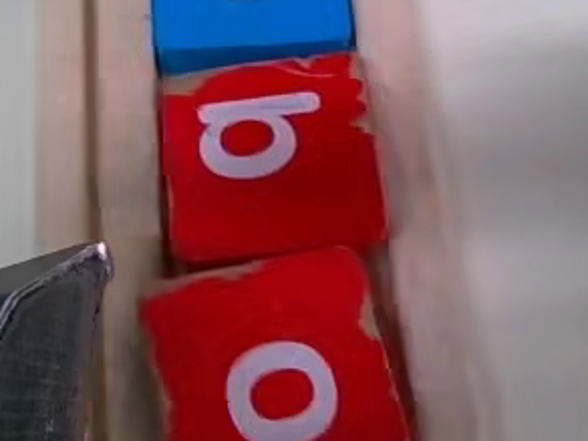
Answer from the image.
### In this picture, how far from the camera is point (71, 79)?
Point (71, 79) is at a depth of 13.1 cm.

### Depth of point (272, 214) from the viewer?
The estimated depth of point (272, 214) from the camera is 11.4 cm.

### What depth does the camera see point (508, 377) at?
In this image, the depth of point (508, 377) is roughly 11.6 cm.

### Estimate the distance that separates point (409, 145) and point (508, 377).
Measured point to point, point (409, 145) and point (508, 377) are 3.9 cm apart.

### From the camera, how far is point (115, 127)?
Point (115, 127) lies at roughly 12.8 cm from the camera.

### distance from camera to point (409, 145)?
From the look of it, point (409, 145) is 12.7 cm from the camera.

